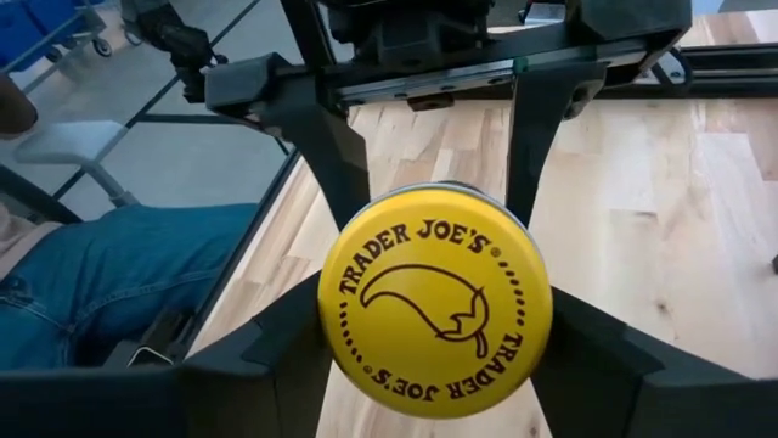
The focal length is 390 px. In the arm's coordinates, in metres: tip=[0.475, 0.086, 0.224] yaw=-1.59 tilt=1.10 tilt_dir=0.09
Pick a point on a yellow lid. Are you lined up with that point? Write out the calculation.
Yellow lid: pixel (435, 290)
Going straight down, the gripper lands at: (428, 289)
Error right in the image: about 0.003 m
Error up in the image: about -0.017 m
Image right, in the arm's axes = (cos(yaw), sin(yaw)) = (cos(-1.59), sin(-1.59)) = (-0.019, -1.000)
Image up, in the arm's axes = (-sin(yaw), cos(yaw)) = (1.000, -0.019)
Move = error right * image right + error up * image up = 0.003 * (-0.019, -1.000) + (-0.017) * (1.000, -0.019) = (-0.017, -0.003) m
Goal = tip + move = (0.475, 0.086) + (-0.017, -0.003) = (0.458, 0.083) m
Distance to move = sqrt((-0.017)^2 + (-0.003)^2) = 0.017 m
Lined up (within 0.02 m)? 0.017 < 0.02, so yes
